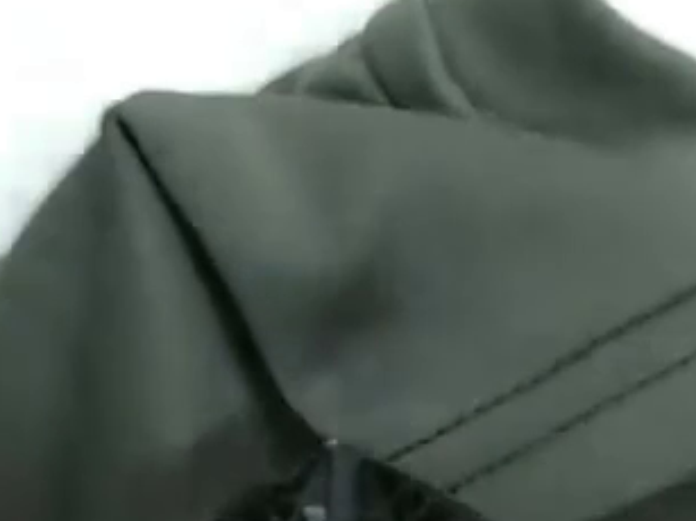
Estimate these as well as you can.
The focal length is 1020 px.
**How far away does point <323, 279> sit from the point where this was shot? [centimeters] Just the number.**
13.6

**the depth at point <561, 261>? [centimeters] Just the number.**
13.6

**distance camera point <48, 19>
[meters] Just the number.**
0.158

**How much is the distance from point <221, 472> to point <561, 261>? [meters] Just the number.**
0.055

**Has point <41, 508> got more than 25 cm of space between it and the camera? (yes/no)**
No.

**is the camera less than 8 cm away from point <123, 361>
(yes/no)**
No.

